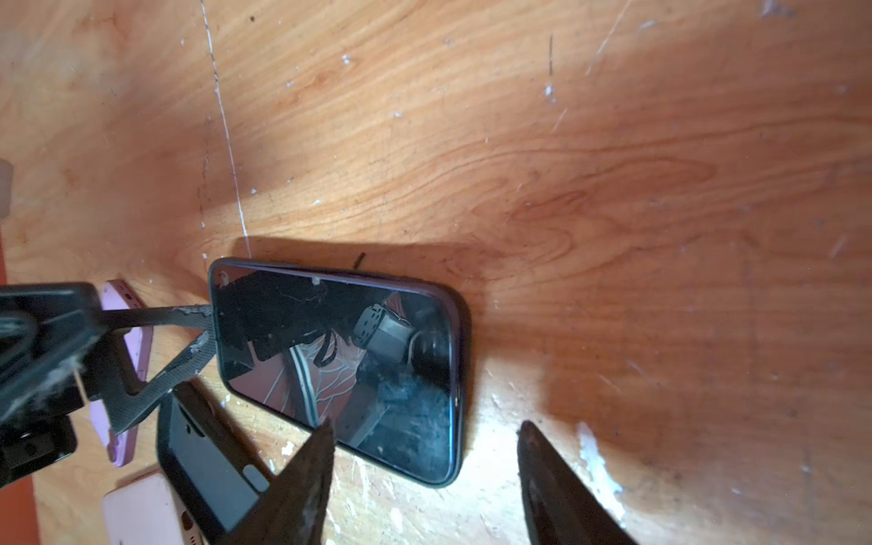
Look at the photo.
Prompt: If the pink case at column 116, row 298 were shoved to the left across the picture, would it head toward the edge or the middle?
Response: the edge

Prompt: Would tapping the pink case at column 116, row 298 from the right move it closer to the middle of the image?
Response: no

